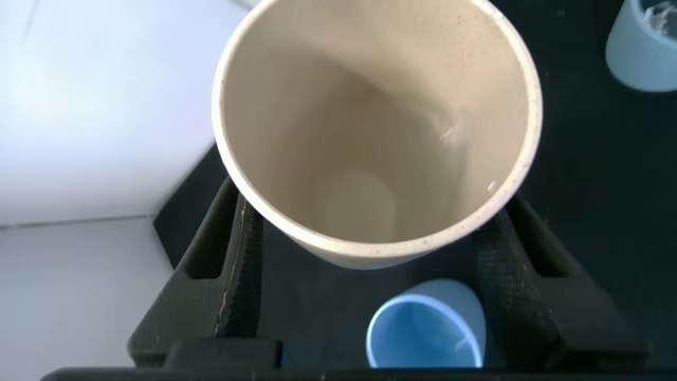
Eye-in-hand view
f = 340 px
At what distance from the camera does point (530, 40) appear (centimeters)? Its depth is about 28.3 centimeters.
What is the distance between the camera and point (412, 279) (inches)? It's 13.3 inches away.
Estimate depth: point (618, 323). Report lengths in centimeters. That's 7.0 centimeters.
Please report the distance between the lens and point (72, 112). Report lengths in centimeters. Somewhere near 35.0 centimeters.
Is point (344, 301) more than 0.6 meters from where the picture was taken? No
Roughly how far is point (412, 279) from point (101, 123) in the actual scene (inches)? Straight line: 14.9 inches.
